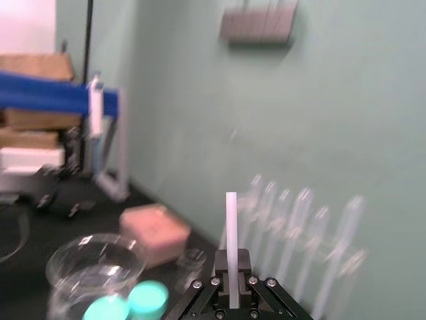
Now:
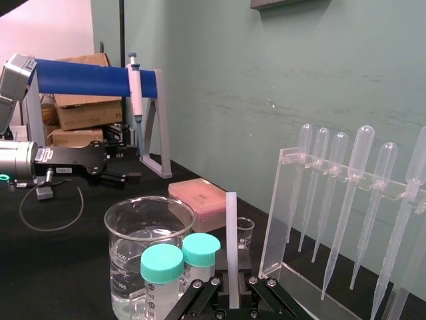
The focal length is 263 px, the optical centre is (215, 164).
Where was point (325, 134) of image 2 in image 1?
[272, 190]
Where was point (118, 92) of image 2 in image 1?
[76, 109]
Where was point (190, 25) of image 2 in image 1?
[159, 43]
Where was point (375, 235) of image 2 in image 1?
[317, 265]
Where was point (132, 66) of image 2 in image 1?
[94, 87]
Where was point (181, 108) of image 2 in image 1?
[143, 122]
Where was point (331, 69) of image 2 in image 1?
[287, 108]
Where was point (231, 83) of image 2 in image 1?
[196, 105]
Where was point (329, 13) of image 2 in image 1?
[289, 58]
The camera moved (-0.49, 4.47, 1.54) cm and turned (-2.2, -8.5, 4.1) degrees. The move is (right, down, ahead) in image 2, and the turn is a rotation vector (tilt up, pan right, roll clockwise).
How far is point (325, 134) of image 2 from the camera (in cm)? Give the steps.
Match in image 1: (272, 190)
Lens distortion: small
Without the rotation = (272, 190) rotated by (2.2, 8.5, -4.1) degrees = (316, 175)
Parallax in y = 175 - 134 = 41 px
Pixels from centre = 175 - 164 = 11 px
Depth = (focal length * move down - pixels from centre * move ahead) / parallax = (263 * 4.47 - 11 * 1.54) / 41 = (1175.61 - 16.94) / 41 = 1158.67 / 41 = 28.3 cm
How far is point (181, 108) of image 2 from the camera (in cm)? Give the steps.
Match in image 1: (143, 122)
Lens distortion: small
Without the rotation = (143, 122) rotated by (2.2, 8.5, -4.1) degrees = (180, 117)
Parallax in y = 117 - 108 = 9 px, too small to triangulate
Depth ≈ 132.5 cm
